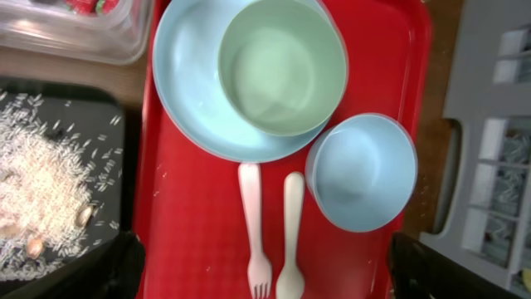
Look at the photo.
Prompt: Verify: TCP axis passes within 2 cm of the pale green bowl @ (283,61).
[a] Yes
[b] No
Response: [b] No

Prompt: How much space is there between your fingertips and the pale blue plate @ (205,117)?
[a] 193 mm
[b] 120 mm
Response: [a] 193 mm

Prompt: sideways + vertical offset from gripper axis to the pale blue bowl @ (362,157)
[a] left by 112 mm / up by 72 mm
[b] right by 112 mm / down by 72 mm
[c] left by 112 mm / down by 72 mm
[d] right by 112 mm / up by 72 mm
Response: [b] right by 112 mm / down by 72 mm

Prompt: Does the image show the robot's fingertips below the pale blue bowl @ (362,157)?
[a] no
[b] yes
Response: [b] yes

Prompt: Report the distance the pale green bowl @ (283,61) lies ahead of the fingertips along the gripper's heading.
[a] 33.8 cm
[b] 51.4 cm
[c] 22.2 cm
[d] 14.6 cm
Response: [c] 22.2 cm

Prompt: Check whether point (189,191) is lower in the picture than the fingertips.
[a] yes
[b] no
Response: [b] no

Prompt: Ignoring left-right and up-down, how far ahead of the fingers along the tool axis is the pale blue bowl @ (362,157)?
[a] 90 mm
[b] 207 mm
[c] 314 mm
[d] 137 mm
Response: [b] 207 mm

